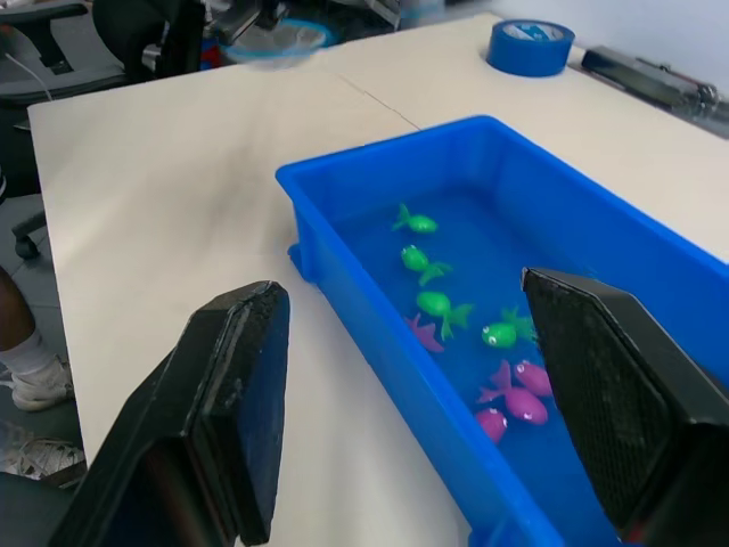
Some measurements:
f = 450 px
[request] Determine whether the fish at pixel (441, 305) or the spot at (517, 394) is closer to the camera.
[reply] spot at (517, 394)
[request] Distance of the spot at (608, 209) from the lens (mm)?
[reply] 307
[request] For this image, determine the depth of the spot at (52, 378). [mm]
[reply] 967
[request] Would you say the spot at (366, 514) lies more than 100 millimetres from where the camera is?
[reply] yes
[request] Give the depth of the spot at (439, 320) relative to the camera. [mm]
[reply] 301
